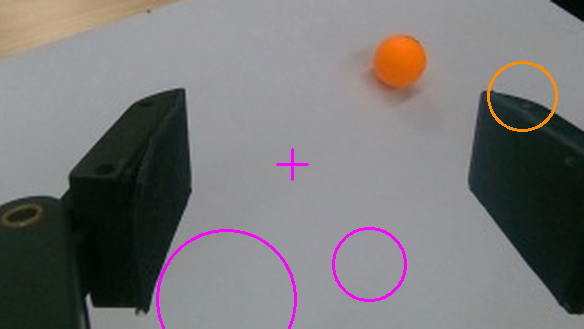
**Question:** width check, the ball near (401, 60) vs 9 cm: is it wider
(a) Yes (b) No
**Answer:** b

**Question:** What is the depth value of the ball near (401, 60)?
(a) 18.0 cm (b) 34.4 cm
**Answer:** b

